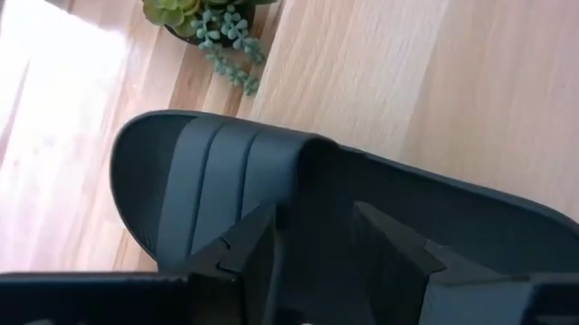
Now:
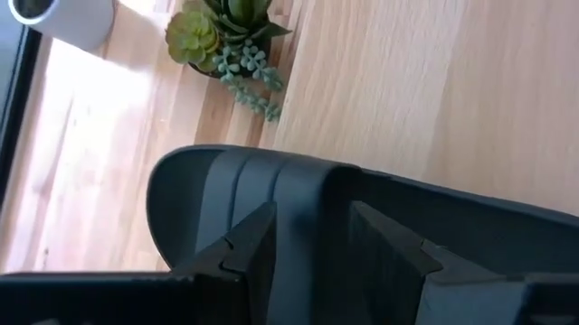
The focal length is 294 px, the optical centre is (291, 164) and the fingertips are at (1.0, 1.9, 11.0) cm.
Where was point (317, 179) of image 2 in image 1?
[293, 151]
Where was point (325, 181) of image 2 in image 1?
[300, 154]
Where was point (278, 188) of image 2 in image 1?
[251, 159]
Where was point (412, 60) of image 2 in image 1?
[398, 40]
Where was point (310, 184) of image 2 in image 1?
[286, 156]
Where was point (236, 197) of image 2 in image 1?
[207, 165]
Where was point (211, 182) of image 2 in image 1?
[181, 149]
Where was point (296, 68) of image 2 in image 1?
[278, 37]
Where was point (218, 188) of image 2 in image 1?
[190, 154]
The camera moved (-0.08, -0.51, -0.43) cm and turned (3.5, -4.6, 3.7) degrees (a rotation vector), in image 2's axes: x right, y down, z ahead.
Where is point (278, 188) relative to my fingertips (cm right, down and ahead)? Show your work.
Same point in image 1: (251, 159)
Lens distortion: small
With the camera's turn undone = (251, 159) rotated by (-3.5, 4.6, -3.7) degrees = (275, 179)
Parallax in y = 179 − 188 = -9 px, too small to triangulate
Estimated depth ≈ 12.2 cm
Right of the camera = (x − centre x) × depth / focal length = (278 − 291) × 12.2 / 294 = -0.5 cm
Down from the camera = (y − centre y) × depth / focal length = (188 − 164) × 12.2 / 294 = 1.0 cm
From the fingertips = (right, down, depth) − fingertips = (-0.5, 1.0, 12.2) − (1.0, 1.9, 11.0) = (-1.5, -0.9, 1.2) cm
Would closing now pinch that exact spot? maybe
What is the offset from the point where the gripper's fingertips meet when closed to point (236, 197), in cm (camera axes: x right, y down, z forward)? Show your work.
Same point in image 1: (207, 165)
Lens distortion: small
With the camera's turn undone = (207, 165) rotated by (-3.5, 4.6, -3.7) degrees = (233, 187)
Parallax in y = 187 − 197 = -10 px
Pixels from centre = 187 − 164 = 23 px
Depth = (focal length × move down − pixels from centre × move ahead) / parallax = (294 × (-0.51) − 23 × (-0.43)) / (-10) = (-149.94 − (-9.89)) / (-10) = -140.05 / (-10) = 14.0 cm
Right of the camera = (x − centre x) × depth / focal length = (236 − 291) × 14.0 / 294 = -2.6 cm
Down from the camera = (y − centre y) × depth / focal length = (197 − 164) × 14.0 / 294 = 1.6 cm
From the fingertips = (right, down, depth) − fingertips = (-2.6, 1.6, 14.0) − (1.0, 1.9, 11.0) = (-3.6, -0.3, 3.0) cm
Would closing now pinch that exact spot? no
